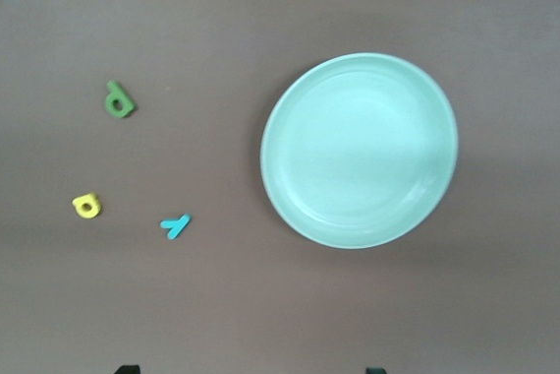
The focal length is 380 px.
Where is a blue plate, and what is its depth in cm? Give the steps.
Position in the image: (361, 140)
Edges: (261, 151), (456, 151)
Span in pixels = 456 - 261 = 195 px
True span ≈ 19.7 cm
Depth = focal length · true span / span in pixels = 380 · 19.7 / 195 = 38.4 cm
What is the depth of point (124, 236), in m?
0.443
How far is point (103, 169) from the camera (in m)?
0.412
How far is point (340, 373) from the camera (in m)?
0.526
